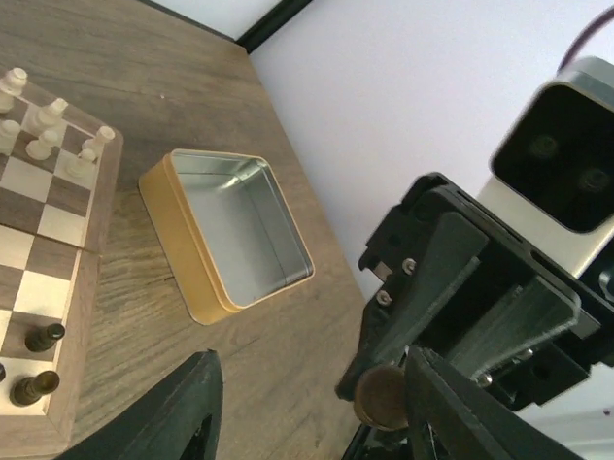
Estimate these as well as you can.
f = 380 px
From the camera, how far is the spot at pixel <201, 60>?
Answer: 62.9 cm, roughly.
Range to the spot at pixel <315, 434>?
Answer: The spot at pixel <315, 434> sits about 47.0 cm away.
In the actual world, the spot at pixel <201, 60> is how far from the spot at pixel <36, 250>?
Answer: My estimate is 46.0 cm.
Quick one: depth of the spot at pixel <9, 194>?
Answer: It's 27.8 cm away.
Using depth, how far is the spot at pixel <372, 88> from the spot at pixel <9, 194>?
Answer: It comes to 62.9 cm.
